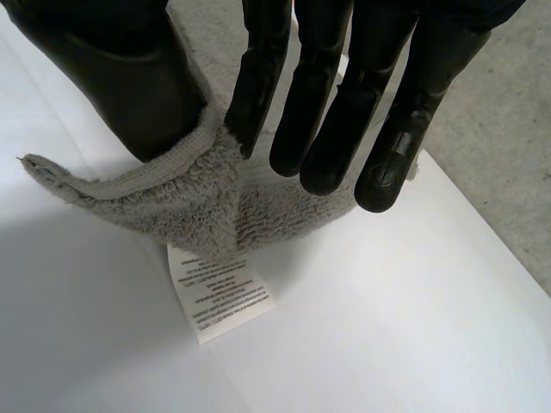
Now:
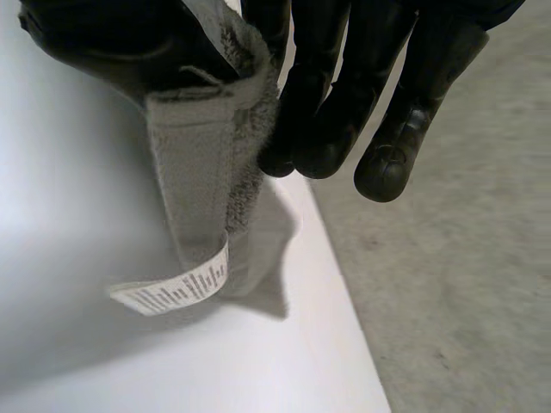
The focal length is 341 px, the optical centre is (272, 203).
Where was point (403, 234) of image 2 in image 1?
[473, 66]
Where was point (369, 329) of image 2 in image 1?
[462, 179]
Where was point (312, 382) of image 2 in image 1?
[442, 235]
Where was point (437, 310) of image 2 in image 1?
[536, 130]
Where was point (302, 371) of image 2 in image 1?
[430, 227]
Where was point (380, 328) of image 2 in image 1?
[474, 174]
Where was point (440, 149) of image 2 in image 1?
out of view
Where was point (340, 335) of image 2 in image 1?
[441, 191]
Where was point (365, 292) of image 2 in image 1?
[446, 144]
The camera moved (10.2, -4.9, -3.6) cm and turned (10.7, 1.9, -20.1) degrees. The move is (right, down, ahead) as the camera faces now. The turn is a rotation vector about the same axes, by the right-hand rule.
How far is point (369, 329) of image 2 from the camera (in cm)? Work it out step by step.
Same point in image 1: (462, 179)
Lens distortion: small
Without the rotation = (462, 179) rotated by (-10.7, -1.9, 20.1) degrees = (437, 307)
Disparity in x = 437 − 369 = 68 px
Pixels from centre = 437 − 272 = 165 px
Depth = (focal length × move right − pixels from centre × move ahead) ÷ disparity = (341 × 10.2 − 165 × (-3.6)) ÷ 68 = (3478.2 − (-594)) ÷ 68 = 4072.2 ÷ 68 = 59.9 cm
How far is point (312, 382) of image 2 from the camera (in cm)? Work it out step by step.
Same point in image 1: (442, 235)
Lens distortion: small
Without the rotation = (442, 235) rotated by (-10.7, -1.9, 20.1) degrees = (403, 357)
Disparity in x = 403 − 312 = 91 px
Pixels from centre = 403 − 272 = 131 px
Depth = (focal length × move right − pixels from centre × move ahead) ÷ disparity = (341 × 10.2 − 131 × (-3.6)) ÷ 91 = (3478.2 − (-471.6)) ÷ 91 = 3949.8 ÷ 91 = 43.4 cm
